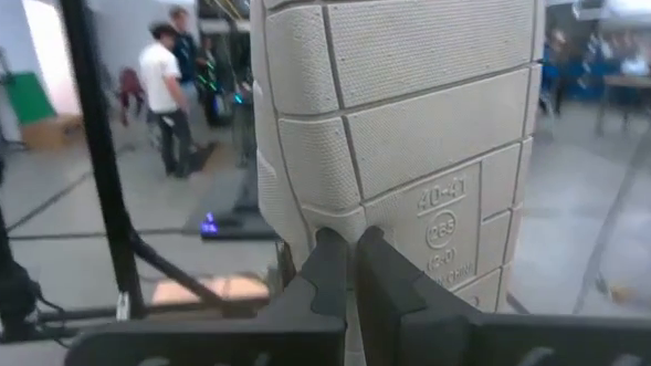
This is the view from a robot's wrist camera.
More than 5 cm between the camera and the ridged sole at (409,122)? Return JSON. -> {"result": true}
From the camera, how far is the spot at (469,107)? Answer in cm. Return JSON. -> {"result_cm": 12.1}
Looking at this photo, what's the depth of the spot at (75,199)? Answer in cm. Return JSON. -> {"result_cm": 360.4}
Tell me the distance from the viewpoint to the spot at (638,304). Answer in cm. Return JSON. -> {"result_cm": 222.0}
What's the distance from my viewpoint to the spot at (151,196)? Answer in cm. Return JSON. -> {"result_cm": 352.4}
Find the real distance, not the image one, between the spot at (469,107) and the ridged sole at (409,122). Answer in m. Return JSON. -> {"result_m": 0.027}
